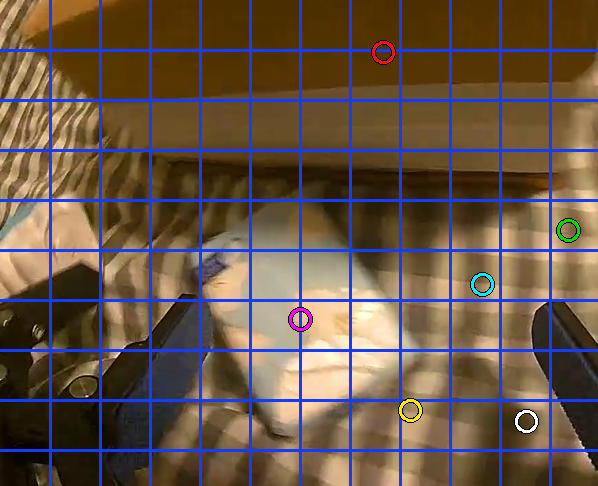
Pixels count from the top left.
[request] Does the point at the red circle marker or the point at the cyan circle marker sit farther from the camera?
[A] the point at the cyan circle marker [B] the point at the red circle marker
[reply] A
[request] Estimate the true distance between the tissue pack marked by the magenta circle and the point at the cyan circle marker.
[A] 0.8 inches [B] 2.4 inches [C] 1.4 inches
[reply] B
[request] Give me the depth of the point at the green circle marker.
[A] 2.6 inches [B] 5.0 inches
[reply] B
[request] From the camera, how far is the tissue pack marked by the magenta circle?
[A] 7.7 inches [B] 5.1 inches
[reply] B
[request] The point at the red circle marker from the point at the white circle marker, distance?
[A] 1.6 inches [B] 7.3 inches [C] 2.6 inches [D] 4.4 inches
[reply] D
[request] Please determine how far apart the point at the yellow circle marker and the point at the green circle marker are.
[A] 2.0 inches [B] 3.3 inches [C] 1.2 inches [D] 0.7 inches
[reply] B
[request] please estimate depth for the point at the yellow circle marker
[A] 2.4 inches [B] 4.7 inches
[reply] B
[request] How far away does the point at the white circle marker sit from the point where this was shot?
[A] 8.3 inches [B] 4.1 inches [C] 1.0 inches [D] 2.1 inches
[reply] B
